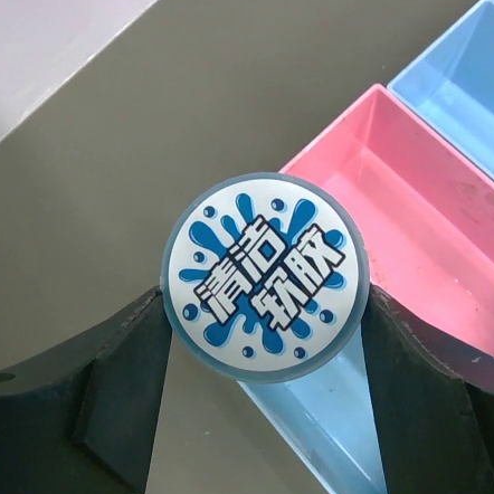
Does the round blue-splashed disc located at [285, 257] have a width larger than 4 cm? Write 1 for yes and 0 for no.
1
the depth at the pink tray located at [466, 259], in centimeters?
25.9 cm.
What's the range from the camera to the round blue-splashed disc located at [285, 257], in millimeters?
129 mm.
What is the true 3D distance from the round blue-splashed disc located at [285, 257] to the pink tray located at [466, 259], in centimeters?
17.4 cm.
